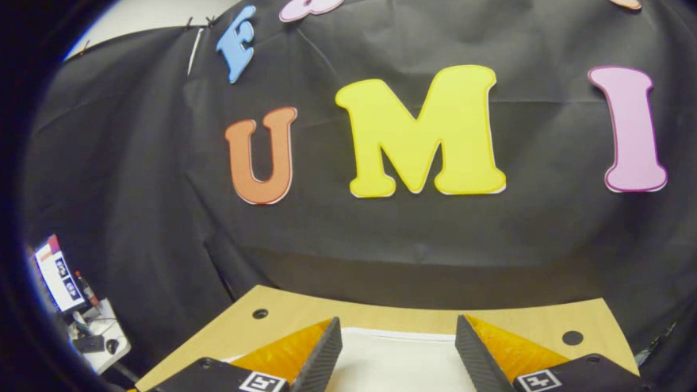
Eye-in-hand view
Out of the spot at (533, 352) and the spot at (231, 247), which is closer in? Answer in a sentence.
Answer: In the depth comparison of the spot at (533, 352) and the spot at (231, 247), the closer one is the spot at (533, 352).
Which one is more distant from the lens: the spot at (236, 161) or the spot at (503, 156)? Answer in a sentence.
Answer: Of the two, the spot at (236, 161) and the spot at (503, 156), the farther is the spot at (236, 161).
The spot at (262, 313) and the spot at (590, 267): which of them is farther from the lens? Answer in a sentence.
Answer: Of the pair the spot at (262, 313) and the spot at (590, 267), the one farther out is the spot at (262, 313).
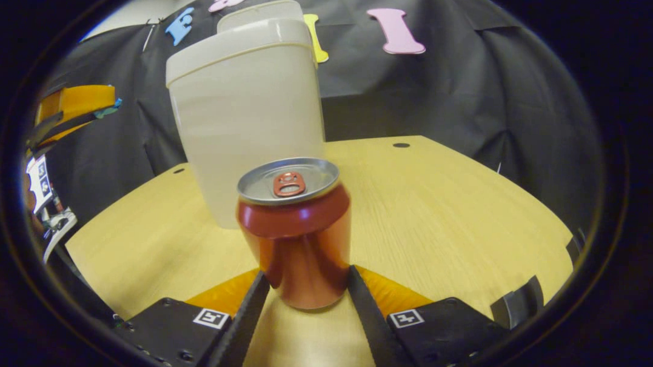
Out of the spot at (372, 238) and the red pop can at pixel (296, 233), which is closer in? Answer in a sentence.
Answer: In the depth comparison of the spot at (372, 238) and the red pop can at pixel (296, 233), the closer one is the red pop can at pixel (296, 233).
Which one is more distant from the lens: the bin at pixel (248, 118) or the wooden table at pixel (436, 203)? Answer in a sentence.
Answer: Of the two, the bin at pixel (248, 118) and the wooden table at pixel (436, 203), the farther is the wooden table.
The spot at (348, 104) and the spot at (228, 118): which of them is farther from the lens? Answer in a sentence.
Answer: Of the pair the spot at (348, 104) and the spot at (228, 118), the one farther out is the spot at (348, 104).
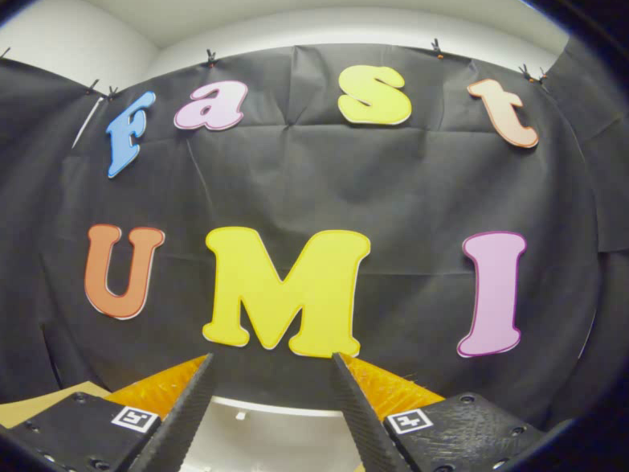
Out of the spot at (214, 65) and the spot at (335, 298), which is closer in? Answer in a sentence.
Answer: In the depth comparison of the spot at (214, 65) and the spot at (335, 298), the closer one is the spot at (335, 298).
